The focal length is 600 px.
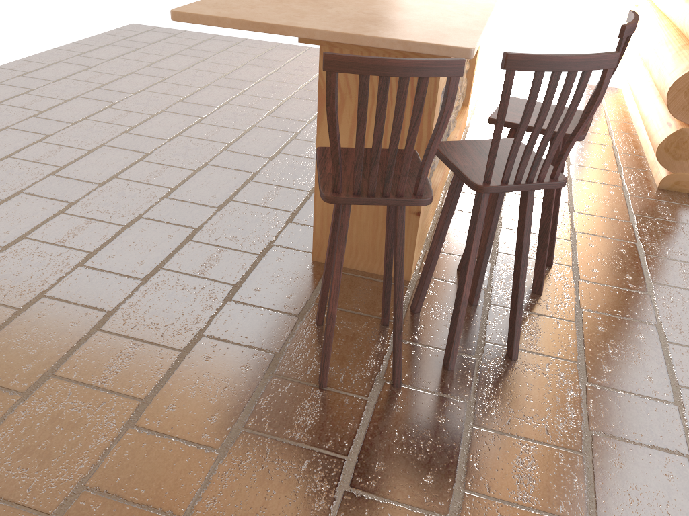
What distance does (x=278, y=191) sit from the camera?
152 inches

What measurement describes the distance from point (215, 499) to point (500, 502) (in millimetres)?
946

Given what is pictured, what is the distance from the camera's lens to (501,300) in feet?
9.78

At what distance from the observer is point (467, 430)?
226cm

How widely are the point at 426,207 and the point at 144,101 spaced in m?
3.03

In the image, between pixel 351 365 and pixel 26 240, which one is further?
pixel 26 240

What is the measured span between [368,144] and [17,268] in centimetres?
184

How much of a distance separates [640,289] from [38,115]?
4.47m

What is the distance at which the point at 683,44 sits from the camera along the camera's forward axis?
428 centimetres

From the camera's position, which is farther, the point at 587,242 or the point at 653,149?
the point at 653,149

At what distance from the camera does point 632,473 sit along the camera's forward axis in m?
2.14

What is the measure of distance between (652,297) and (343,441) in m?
1.89

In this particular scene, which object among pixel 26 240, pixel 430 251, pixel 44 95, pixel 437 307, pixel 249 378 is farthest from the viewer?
pixel 44 95

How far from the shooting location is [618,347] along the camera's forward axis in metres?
2.73

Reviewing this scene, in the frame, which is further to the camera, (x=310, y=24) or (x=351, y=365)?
(x=351, y=365)

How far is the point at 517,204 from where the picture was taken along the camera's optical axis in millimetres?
3894

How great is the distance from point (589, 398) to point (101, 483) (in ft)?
6.13

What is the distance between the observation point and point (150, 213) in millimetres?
3505

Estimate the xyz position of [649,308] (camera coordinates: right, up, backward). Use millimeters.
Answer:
(1535, -252, -3002)

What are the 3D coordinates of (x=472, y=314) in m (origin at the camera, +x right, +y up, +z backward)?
(0.62, -0.27, -2.87)

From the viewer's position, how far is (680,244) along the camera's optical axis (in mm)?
3576

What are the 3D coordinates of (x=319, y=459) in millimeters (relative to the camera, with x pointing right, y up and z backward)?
(-89, -712, -2108)

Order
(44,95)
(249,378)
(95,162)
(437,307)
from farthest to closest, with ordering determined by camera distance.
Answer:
(44,95), (95,162), (437,307), (249,378)
